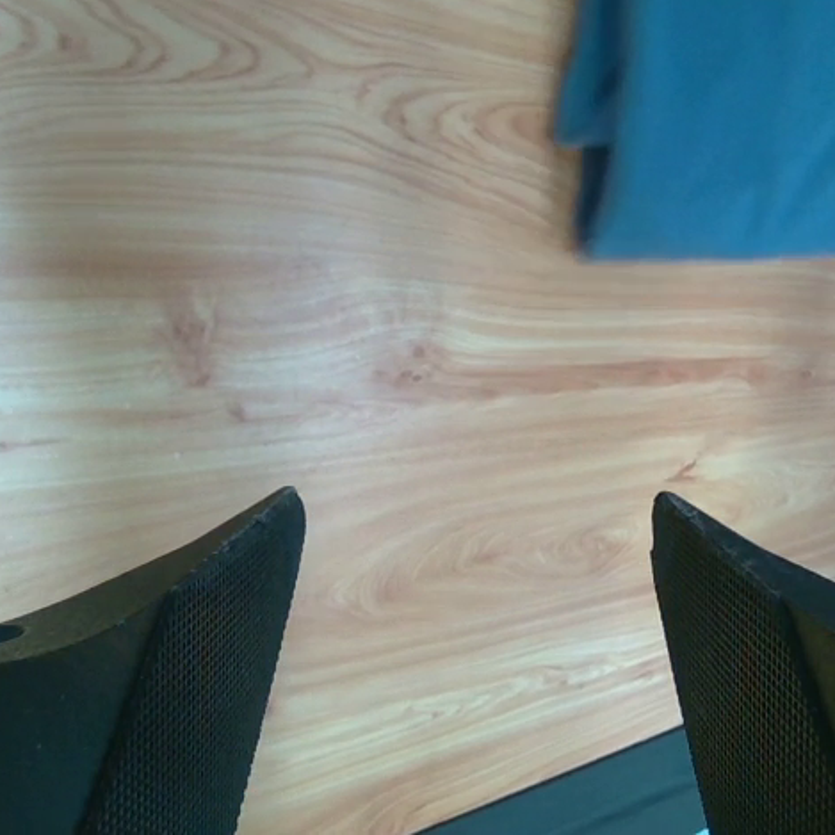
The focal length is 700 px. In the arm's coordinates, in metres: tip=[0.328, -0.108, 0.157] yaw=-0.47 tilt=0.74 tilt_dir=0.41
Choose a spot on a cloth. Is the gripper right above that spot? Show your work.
Cloth: pixel (750, 118)
Going straight down, the gripper lands at: (289, 363)
Offset right in the image ≈ 0.198 m
Offset up in the image ≈ 0.095 m
Image right, in the arm's axes = (cos(yaw), sin(yaw)) = (cos(-0.47), sin(-0.47)) = (0.892, -0.453)
Image up, in the arm's axes = (-sin(yaw), cos(yaw)) = (0.453, 0.892)
Move = offset right × image right + offset up × image up = 0.198 × (0.892, -0.453) + 0.095 × (0.453, 0.892) = (0.220, -0.005) m
New position = tip + move = (0.328, -0.108) + (0.220, -0.005) = (0.548, -0.113) m
Distance to move = √(0.220² + (-0.005)²) = 0.220 m
Lined up (within 0.02 m)? 0.220 ≥ 0.02, so no
